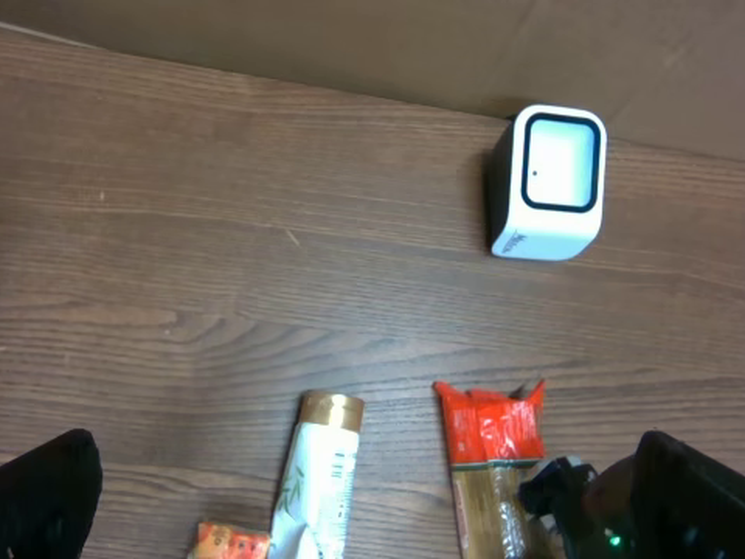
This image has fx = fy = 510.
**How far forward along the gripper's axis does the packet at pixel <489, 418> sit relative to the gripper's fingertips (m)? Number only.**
0.267

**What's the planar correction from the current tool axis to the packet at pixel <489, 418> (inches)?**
right 4.4, then down 8.9

